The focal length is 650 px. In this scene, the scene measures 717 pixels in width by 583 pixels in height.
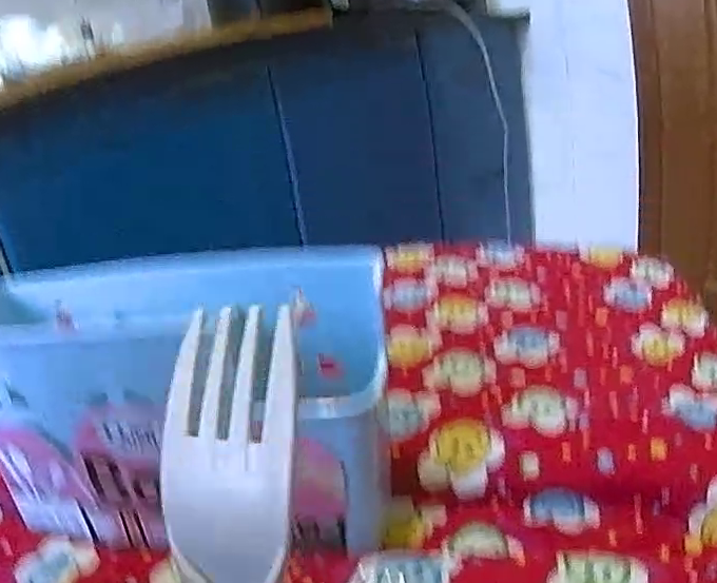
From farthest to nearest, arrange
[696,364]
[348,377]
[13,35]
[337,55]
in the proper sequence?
[337,55]
[13,35]
[696,364]
[348,377]

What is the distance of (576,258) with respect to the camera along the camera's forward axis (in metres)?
0.504

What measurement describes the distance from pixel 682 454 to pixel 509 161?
1298 mm

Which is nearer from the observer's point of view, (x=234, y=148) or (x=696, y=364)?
(x=696, y=364)

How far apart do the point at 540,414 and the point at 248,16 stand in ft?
3.570

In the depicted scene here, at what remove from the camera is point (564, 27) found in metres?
1.373

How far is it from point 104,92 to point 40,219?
0.610 ft

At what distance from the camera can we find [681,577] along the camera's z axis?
0.212 meters

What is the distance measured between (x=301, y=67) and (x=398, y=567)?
902mm

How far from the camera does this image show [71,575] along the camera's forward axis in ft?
0.800

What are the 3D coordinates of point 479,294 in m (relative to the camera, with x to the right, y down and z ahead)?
(0.085, 0.000, 0.456)

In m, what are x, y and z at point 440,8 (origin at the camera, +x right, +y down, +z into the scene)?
(0.183, -0.580, 1.222)

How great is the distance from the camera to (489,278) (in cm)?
48.0

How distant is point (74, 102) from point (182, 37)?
0.177 metres

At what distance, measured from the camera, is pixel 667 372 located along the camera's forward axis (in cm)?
34.9

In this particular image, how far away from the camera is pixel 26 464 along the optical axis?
25.3 centimetres

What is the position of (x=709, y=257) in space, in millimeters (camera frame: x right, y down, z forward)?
(779, -127, 1300)

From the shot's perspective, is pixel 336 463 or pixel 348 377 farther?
pixel 348 377

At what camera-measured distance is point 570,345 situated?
15.09 inches

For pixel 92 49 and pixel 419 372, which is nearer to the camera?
pixel 419 372

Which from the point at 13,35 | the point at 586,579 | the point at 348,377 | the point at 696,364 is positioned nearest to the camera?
the point at 586,579

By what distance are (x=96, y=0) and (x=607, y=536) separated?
1.362 metres

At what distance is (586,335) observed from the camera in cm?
39.4
